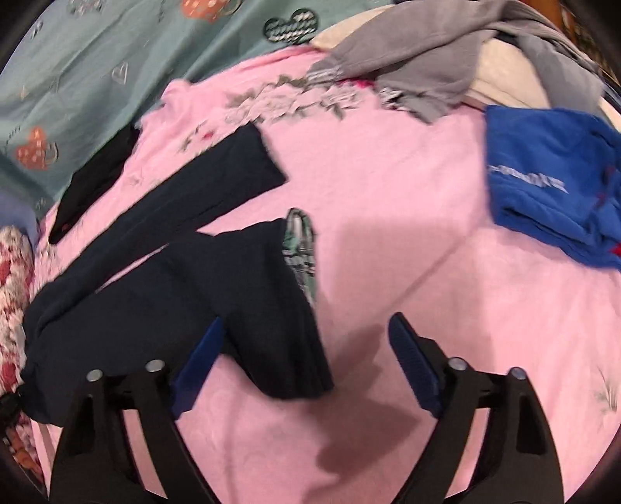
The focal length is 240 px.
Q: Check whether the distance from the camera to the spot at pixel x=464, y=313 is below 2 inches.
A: no
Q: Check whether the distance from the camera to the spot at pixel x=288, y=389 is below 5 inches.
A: yes
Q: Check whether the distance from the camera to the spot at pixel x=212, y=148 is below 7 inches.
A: no
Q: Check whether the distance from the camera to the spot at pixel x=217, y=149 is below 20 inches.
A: yes
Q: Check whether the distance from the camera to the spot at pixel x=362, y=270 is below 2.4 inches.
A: no
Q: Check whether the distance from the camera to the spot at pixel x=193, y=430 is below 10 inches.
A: yes
